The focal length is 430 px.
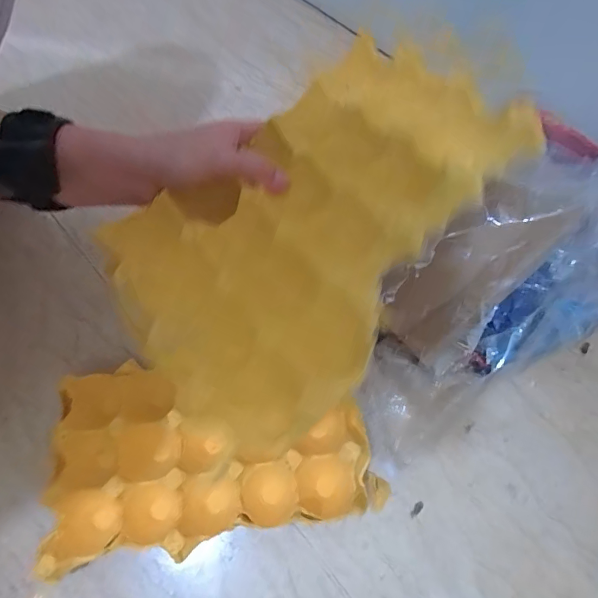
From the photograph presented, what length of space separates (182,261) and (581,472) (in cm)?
43.3

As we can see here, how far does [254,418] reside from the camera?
0.39 meters

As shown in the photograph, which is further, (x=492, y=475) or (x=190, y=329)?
(x=492, y=475)

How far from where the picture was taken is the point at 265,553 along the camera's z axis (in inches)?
16.40

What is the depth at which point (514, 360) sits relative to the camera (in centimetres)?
41.9

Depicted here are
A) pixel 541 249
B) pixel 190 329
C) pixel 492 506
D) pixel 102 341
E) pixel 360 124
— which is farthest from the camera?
pixel 102 341

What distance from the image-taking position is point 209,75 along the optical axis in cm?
60.4

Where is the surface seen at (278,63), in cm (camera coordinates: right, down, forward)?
(-3.0, -34.3, 59.8)

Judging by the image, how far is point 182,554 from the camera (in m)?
0.37

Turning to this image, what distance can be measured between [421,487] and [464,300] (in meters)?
0.19

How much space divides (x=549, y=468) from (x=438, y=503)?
0.12 meters

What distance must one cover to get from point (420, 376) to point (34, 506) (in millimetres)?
394

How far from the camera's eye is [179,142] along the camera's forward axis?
0.927ft

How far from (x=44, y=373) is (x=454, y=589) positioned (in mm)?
456

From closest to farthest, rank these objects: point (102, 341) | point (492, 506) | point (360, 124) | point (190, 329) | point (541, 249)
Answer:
point (190, 329), point (360, 124), point (541, 249), point (492, 506), point (102, 341)

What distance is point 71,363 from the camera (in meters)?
0.47

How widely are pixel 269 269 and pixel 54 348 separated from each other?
13.00 inches

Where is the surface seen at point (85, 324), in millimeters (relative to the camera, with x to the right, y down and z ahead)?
(-240, 27, 488)

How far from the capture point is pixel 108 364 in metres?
0.47

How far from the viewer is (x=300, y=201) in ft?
0.94

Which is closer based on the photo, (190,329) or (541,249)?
(190,329)

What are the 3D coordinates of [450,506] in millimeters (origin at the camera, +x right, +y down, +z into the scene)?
(145, 197, 426)
